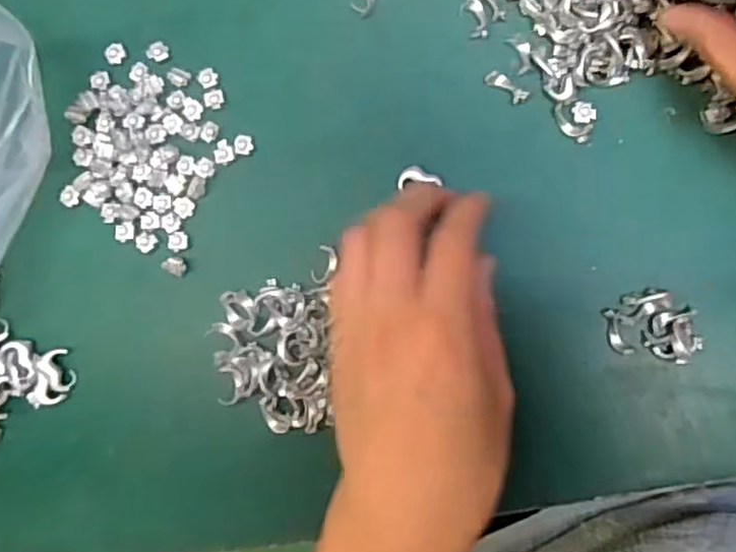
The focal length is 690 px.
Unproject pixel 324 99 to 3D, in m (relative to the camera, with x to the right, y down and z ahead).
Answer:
(-0.020, -0.082, 0.316)

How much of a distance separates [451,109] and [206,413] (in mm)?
177

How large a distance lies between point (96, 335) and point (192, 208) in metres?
0.076

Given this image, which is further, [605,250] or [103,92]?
[103,92]

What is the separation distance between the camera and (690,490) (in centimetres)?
38.0

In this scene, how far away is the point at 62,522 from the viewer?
1.121 ft

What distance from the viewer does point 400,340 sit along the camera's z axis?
0.767 feet

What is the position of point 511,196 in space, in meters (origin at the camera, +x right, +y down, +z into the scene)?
(0.064, -0.036, 0.305)

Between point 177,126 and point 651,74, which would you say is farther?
point 177,126

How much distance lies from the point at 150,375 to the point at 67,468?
6.1cm

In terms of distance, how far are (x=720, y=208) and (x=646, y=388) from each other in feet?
0.269

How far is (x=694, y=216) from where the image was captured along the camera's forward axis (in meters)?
0.290

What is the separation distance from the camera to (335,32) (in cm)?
31.5

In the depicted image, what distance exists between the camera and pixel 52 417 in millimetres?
336

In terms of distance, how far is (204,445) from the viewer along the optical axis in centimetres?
32.4

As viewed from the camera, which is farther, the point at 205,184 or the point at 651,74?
the point at 205,184

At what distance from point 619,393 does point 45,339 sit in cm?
26.4

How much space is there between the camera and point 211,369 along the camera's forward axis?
322mm

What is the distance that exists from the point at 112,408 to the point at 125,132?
130 mm

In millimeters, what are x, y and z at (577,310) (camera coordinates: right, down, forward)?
(91, 14, 298)

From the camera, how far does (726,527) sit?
314 mm
